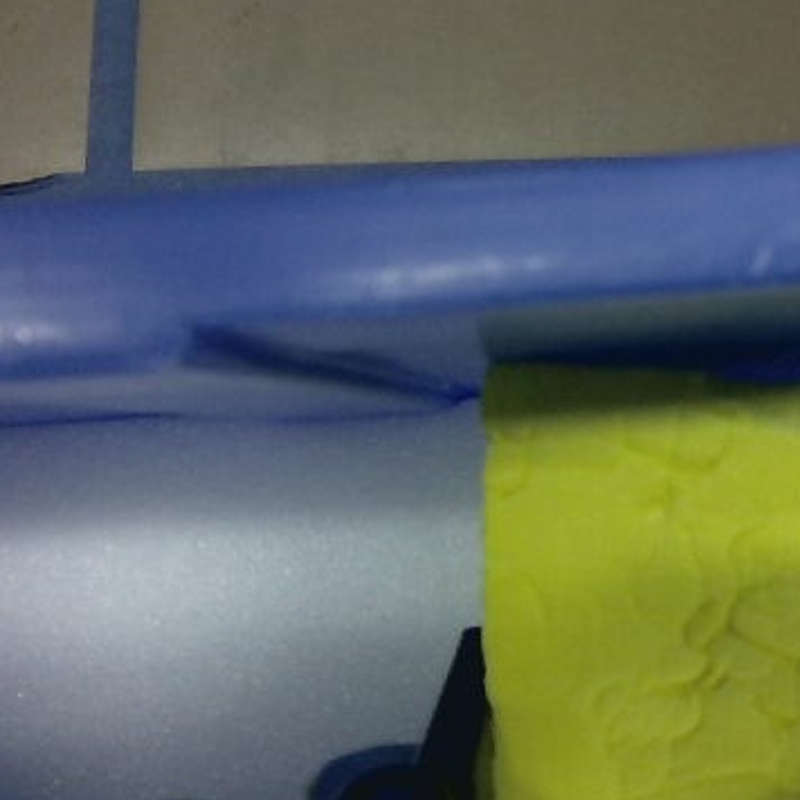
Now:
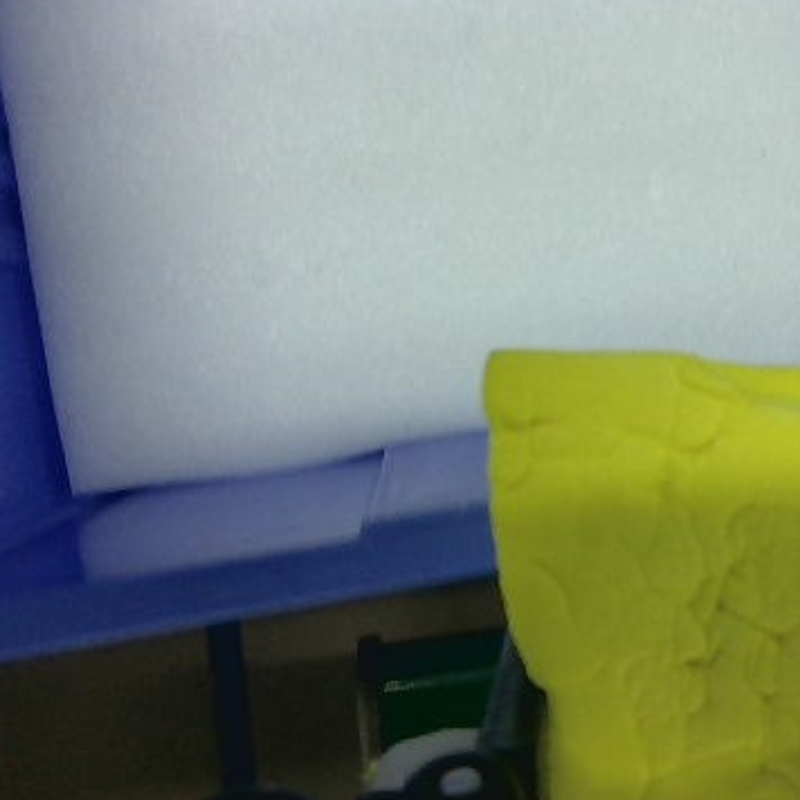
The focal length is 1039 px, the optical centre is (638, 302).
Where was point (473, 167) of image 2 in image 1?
out of view
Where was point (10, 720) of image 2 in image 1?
out of view
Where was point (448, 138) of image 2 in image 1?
out of view
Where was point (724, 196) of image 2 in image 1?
out of view
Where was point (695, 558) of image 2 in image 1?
moved
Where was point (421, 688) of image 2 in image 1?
out of view
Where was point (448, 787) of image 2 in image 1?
on the gripper
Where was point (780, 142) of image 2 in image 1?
out of view
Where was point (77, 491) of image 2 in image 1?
out of view
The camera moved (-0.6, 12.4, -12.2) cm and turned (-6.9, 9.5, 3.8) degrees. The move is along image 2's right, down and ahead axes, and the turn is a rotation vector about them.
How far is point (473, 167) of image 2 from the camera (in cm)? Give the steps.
Match in image 1: out of view, so can't triangulate
Depth by eye: about 30.3 cm
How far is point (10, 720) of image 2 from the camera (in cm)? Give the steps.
Match in image 1: out of view, so can't triangulate
Depth by eye: about 31.4 cm
